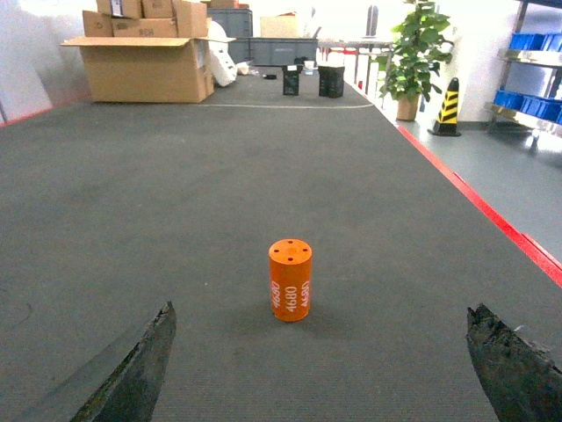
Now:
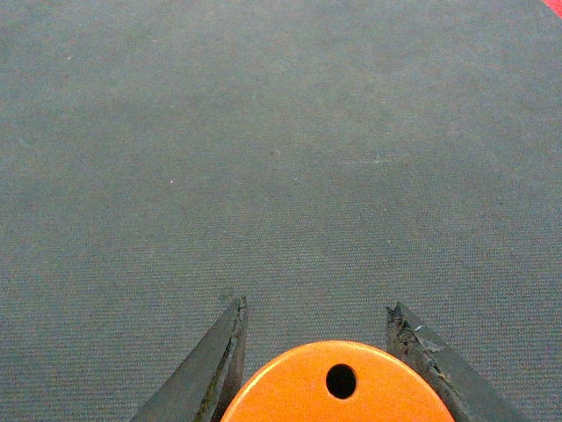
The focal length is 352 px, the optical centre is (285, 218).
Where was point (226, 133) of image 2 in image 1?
[244, 257]
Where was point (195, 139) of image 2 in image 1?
[223, 259]
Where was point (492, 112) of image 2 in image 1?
[419, 253]
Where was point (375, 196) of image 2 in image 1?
[340, 298]
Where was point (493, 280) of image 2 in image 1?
[412, 348]
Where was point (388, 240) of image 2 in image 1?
[347, 323]
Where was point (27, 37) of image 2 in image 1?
[110, 191]
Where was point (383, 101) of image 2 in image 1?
[349, 243]
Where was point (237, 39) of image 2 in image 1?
[254, 200]
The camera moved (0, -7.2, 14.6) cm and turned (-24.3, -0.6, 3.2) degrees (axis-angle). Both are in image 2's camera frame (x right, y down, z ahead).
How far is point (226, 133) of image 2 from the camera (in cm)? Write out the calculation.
Match in image 1: (244, 257)
Lens distortion: small
Without the rotation = (244, 257) rotated by (24.3, 0.6, -3.2) degrees = (244, 106)
Disparity in y = 106 - 133 = -27 px
Pixels from centre = 106 - 218 = -112 px
Depth = (focal length * move down - pixels from centre * move ahead) / disparity = (352 * (-7.2) - (-112) * 14.6) / (-27) = (-2534.4 - (-1635.2)) / (-27) = -899.2 / (-27) = 33.3 cm
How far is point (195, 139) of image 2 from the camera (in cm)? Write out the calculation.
Match in image 1: (223, 259)
Lens distortion: small
Without the rotation = (223, 259) rotated by (24.3, 0.6, -3.2) degrees = (223, 110)
Disparity in y = 110 - 139 = -29 px
Pixels from centre = 110 - 218 = -108 px
Depth = (focal length * move down - pixels from centre * move ahead) / disparity = (352 * (-7.2) - (-108) * 14.6) / (-29) = (-2534.4 - (-1576.8)) / (-29) = -957.6 / (-29) = 33.0 cm
